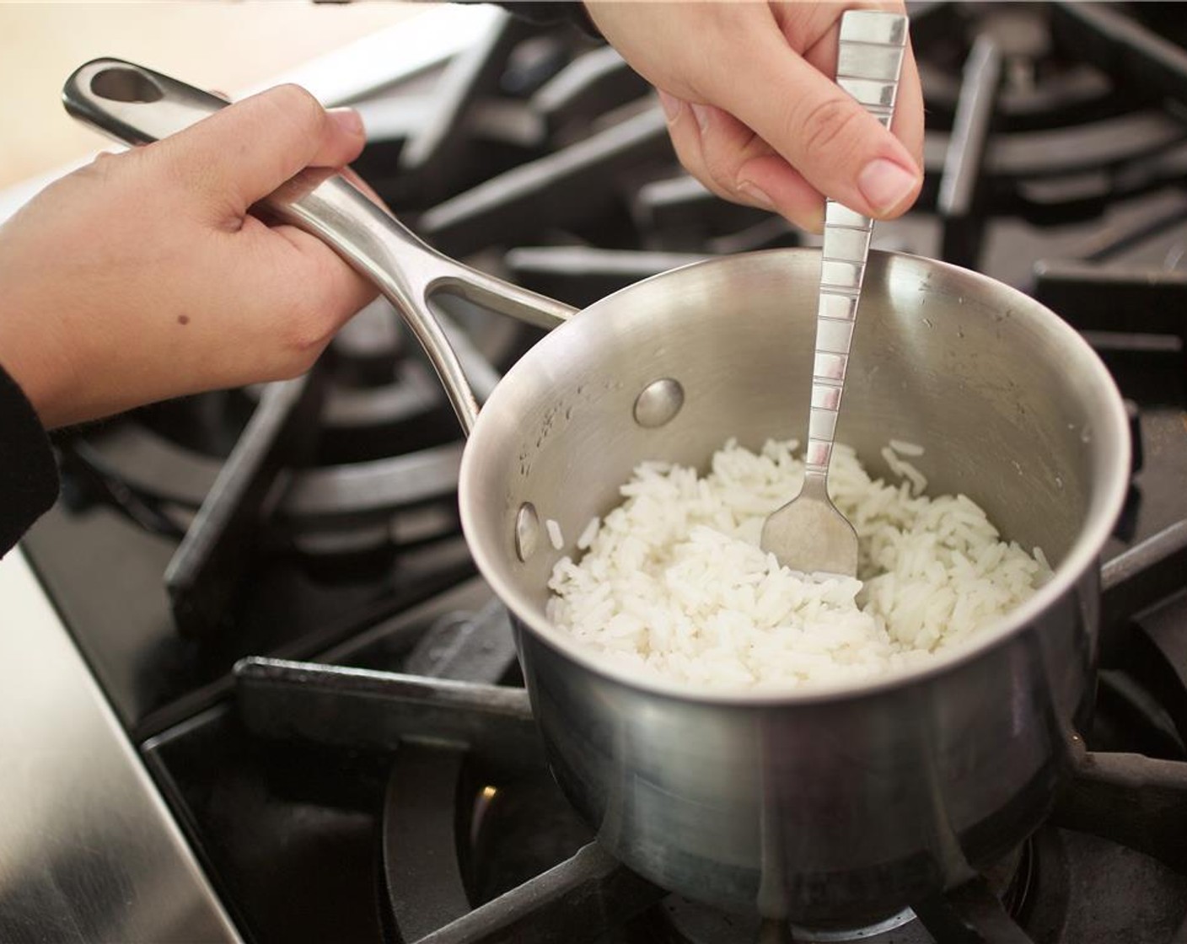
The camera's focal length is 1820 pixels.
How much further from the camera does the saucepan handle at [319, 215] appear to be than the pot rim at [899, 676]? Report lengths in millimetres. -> 152
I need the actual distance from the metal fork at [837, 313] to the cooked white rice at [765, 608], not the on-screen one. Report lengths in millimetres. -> 80
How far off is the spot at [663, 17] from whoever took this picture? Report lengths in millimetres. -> 531
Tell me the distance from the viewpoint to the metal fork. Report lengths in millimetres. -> 473
